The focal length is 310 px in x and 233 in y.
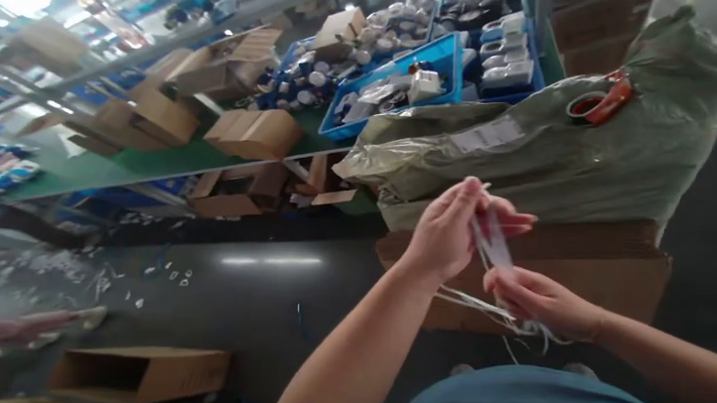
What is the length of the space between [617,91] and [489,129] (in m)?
0.299

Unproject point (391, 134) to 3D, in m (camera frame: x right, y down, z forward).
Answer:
(0.115, -0.300, 1.083)

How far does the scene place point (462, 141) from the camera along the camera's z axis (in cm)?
89.3

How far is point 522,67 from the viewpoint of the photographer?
994 millimetres

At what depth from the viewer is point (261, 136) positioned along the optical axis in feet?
4.472

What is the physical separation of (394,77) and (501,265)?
112.7 centimetres

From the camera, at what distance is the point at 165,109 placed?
2.016 meters

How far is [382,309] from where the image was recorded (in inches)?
11.28

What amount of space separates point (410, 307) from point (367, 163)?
613mm

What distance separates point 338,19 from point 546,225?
5.281ft

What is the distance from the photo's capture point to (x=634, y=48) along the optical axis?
2.400 ft

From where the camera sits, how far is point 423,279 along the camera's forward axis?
0.945 feet

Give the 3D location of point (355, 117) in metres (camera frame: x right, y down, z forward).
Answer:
(-0.004, -0.418, 1.231)

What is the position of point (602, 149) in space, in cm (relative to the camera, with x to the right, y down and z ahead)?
(61.9, -17.7, 74.7)

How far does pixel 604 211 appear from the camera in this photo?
0.857m

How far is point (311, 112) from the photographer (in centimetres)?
159.3
